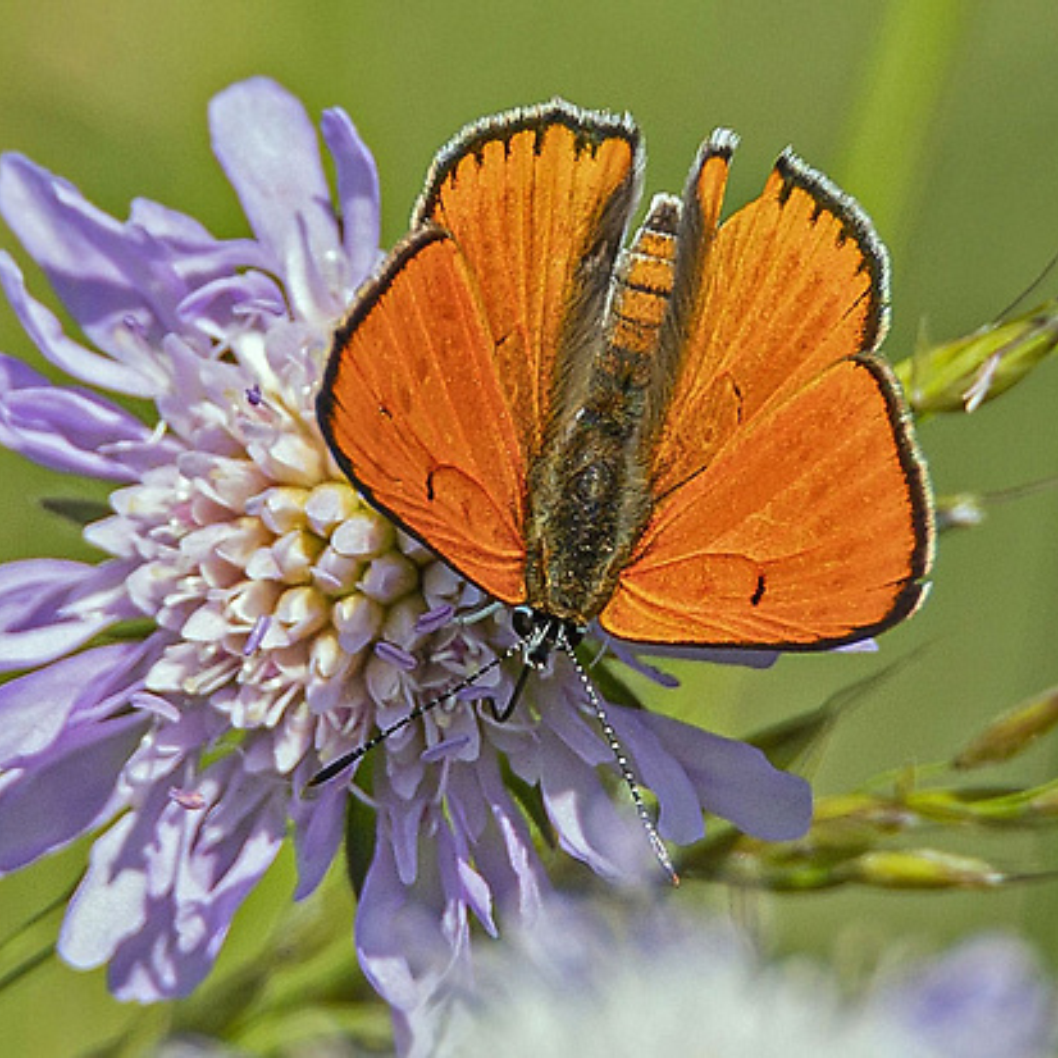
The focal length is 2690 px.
The Euclidean distance from the orange butterfly seen at (x=636, y=393) to the purple scabious flower seen at (x=257, y=610) measures 1.8 centimeters.
The scene depth at the orange butterfly is 11.1 centimeters.
The surface at (x=190, y=529) has a depth from the camera of 11.2 centimeters.
